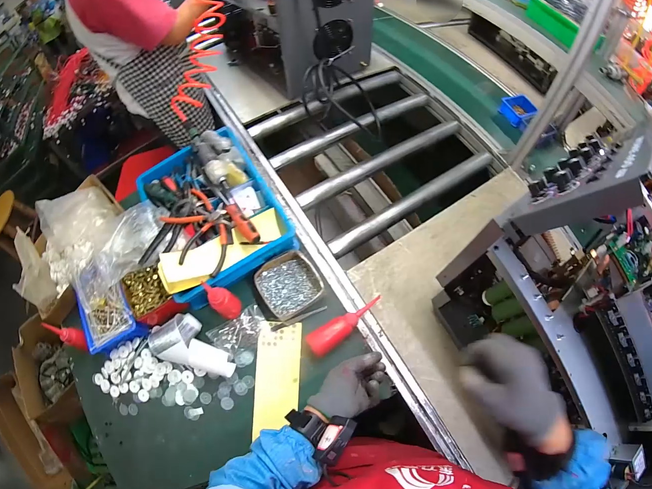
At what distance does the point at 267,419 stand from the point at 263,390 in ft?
0.193

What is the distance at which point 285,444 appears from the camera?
336 millimetres

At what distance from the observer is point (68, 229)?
510mm

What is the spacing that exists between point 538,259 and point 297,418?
48.1 centimetres

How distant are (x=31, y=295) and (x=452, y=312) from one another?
934 millimetres

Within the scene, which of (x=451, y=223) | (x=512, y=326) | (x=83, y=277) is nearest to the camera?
(x=512, y=326)

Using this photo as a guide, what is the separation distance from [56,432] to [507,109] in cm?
192.1

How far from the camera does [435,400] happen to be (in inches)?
21.26

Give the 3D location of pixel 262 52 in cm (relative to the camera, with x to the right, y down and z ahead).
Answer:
(-22.0, -69.4, 93.5)

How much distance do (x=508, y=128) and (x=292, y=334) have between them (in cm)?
95.2

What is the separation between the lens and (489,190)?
74.6 cm

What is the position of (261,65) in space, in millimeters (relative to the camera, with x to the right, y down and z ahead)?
(-220, -635, 939)

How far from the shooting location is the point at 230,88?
93.8cm

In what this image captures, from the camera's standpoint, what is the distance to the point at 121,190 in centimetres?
105.8

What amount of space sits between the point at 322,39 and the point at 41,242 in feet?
3.162

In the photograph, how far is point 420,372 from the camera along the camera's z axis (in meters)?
0.563

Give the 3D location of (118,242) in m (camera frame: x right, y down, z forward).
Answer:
(-0.437, -0.007, 0.544)

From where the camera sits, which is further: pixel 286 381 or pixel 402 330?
pixel 402 330

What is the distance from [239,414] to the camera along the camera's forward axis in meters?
0.512

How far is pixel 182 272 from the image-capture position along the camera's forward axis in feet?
1.750

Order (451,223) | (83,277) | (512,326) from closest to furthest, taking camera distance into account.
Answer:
(512,326), (83,277), (451,223)
